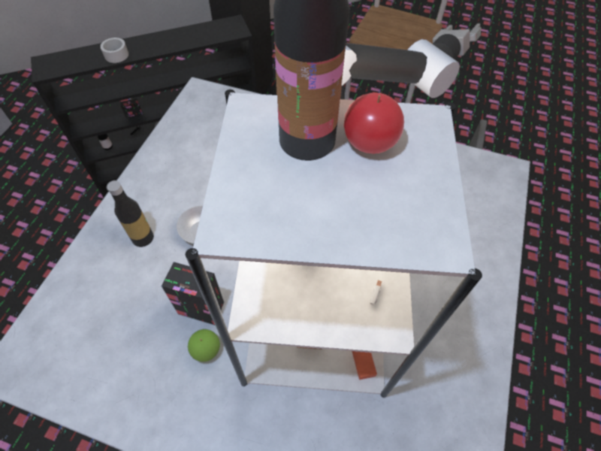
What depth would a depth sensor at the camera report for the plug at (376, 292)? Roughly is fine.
79 centimetres
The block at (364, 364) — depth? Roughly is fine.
101 centimetres
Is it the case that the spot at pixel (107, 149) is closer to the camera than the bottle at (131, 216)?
no
